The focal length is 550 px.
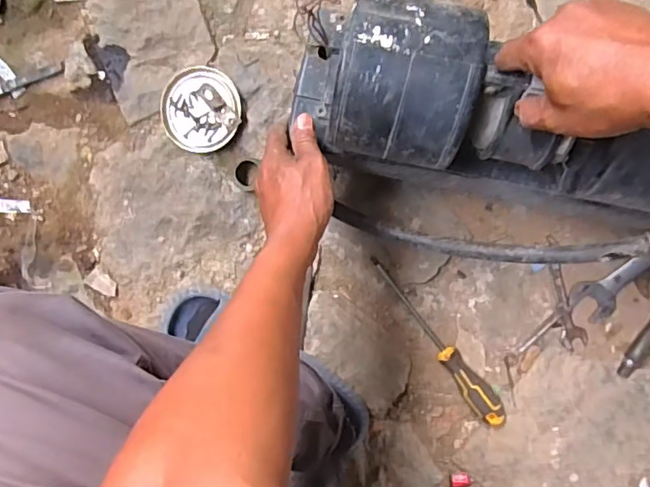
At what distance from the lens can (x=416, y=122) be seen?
16.53 inches

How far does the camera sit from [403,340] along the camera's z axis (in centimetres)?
71.3

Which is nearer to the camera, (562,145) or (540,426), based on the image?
(562,145)

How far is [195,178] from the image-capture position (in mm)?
692

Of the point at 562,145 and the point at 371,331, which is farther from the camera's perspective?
the point at 371,331

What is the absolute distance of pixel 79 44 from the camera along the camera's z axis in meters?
0.712

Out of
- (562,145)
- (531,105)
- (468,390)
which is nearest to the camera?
(531,105)

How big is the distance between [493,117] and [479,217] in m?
0.273

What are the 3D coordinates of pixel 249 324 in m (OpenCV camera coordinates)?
(-0.049, 0.053, 0.353)

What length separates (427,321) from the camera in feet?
2.309

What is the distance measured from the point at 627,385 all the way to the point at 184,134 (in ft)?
2.052

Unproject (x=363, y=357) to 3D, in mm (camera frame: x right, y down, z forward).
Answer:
(48, 146, 705)

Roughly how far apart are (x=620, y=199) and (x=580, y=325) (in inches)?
12.08

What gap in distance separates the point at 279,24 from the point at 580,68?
45.7cm

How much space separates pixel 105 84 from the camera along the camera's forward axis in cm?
71.4

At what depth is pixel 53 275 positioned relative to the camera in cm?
72.5

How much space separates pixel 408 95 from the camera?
408 millimetres

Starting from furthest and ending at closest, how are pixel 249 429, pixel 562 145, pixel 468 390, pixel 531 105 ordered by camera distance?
pixel 468 390 → pixel 562 145 → pixel 531 105 → pixel 249 429

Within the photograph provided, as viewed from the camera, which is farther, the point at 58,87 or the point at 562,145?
the point at 58,87

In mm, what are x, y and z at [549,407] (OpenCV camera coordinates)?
(275, 201, 690)

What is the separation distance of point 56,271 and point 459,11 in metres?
0.595

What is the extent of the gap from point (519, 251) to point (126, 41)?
1.780 feet

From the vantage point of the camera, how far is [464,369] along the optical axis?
693 mm
